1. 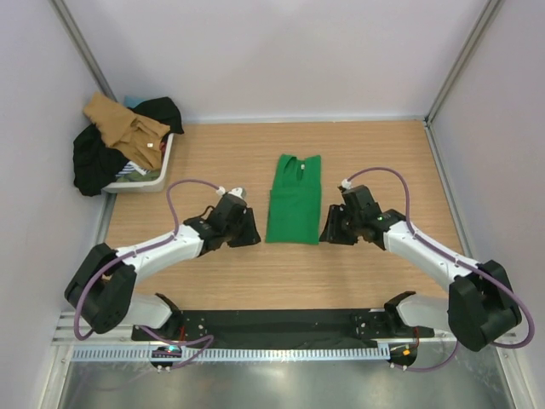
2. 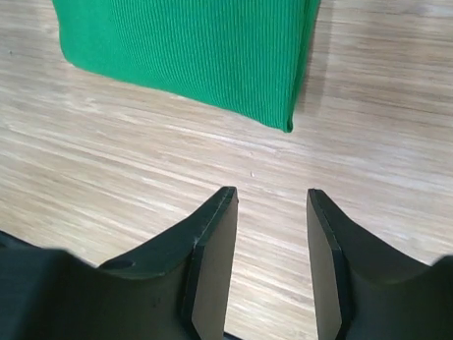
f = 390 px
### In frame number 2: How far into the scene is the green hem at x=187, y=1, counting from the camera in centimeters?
17.0

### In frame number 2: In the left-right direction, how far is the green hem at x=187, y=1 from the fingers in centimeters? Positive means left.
+3.7

